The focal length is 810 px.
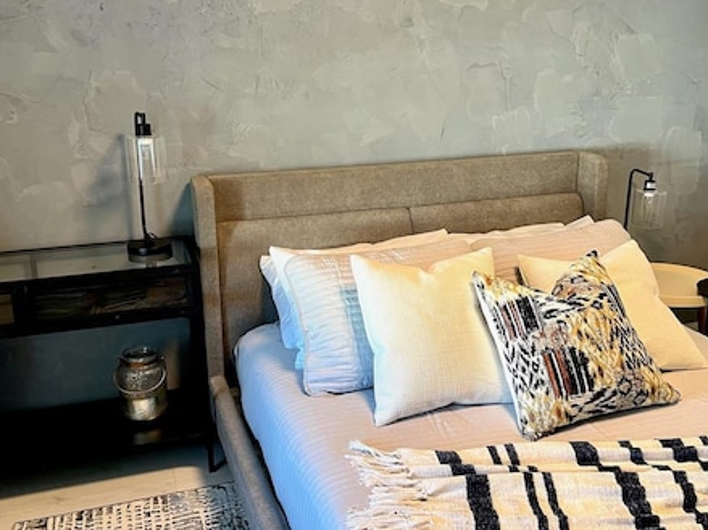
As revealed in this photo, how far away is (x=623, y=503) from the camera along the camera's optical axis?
1.78m

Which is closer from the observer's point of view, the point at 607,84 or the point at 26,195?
the point at 26,195

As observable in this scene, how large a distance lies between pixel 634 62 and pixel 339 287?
69.3 inches

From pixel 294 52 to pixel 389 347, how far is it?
1230 mm

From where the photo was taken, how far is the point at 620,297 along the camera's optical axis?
8.03 ft

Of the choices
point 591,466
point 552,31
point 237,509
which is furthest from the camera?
point 552,31

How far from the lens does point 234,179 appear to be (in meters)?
2.86

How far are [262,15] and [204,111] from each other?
398 millimetres

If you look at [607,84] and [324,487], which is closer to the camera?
[324,487]

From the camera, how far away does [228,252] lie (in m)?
2.84

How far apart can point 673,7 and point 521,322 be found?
6.25ft

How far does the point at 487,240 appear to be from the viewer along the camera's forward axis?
2.81 m

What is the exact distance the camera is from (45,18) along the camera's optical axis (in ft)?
8.65

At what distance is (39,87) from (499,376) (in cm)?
175

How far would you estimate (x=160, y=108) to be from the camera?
283 centimetres

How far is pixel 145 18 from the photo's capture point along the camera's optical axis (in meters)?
2.73

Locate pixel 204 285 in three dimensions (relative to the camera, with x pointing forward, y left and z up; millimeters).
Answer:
(2788, 512, -71)

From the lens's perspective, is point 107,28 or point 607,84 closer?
point 107,28

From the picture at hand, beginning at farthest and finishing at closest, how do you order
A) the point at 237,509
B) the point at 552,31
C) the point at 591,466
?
1. the point at 552,31
2. the point at 237,509
3. the point at 591,466

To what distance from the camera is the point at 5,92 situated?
2.67 metres

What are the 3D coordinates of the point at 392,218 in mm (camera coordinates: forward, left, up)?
(3006, -143, 174)

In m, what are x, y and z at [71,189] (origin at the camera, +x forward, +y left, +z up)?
(2.82, 0.98, 0.26)

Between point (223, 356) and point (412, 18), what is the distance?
1.43m
